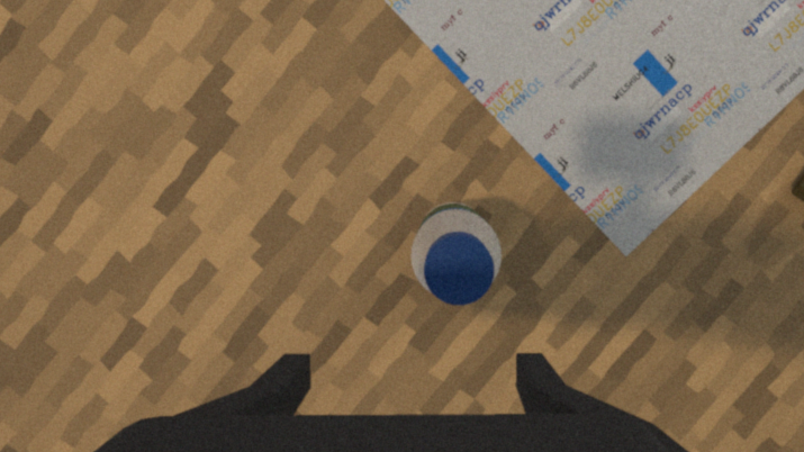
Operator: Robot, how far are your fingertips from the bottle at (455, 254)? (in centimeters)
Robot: Approximately 4.8 cm
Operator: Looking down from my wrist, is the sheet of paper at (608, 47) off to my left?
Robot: Nope
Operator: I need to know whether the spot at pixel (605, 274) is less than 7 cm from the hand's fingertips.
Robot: Nope
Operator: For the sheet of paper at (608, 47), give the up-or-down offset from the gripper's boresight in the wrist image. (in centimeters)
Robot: Up by 15.8 cm
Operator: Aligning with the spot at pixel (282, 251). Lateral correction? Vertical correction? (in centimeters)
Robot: Left by 9.8 cm, up by 2.0 cm
